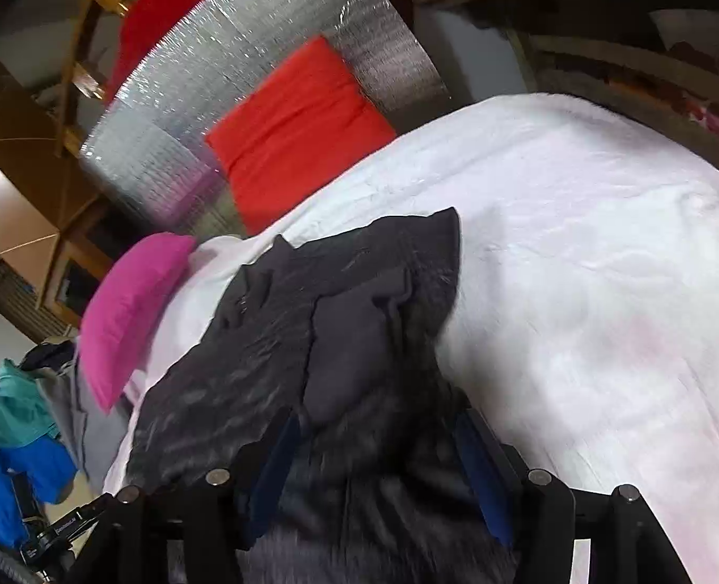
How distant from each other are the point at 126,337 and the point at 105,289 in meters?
0.13

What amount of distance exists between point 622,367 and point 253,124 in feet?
2.69

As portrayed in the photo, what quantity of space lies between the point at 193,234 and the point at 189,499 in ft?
3.55

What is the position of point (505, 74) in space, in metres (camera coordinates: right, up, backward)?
(0.389, 0.622, -0.689)

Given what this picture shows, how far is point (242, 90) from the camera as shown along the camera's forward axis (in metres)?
0.70

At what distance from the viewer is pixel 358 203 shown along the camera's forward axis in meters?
0.44

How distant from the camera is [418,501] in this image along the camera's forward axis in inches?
5.34

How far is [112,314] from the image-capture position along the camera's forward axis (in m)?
0.49

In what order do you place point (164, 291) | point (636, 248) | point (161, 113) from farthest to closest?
point (161, 113) → point (164, 291) → point (636, 248)

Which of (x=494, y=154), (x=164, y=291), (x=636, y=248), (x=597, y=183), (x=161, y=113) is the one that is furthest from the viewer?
(x=161, y=113)

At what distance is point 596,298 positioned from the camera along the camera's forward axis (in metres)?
0.17

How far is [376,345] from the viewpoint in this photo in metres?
0.18

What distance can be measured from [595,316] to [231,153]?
0.82m

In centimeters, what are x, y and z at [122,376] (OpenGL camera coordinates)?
(-48.7, -15.5, -51.5)

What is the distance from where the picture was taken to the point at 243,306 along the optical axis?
15.80 inches

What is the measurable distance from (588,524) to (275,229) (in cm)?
59.3

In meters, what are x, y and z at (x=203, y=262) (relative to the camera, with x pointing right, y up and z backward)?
(-0.320, 0.067, -0.611)

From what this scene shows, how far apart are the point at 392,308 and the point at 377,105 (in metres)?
0.73

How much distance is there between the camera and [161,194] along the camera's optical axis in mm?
866

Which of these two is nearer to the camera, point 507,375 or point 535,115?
point 507,375

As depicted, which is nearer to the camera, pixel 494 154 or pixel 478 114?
pixel 494 154

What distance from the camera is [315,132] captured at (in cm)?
62.3

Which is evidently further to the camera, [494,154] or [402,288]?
[494,154]
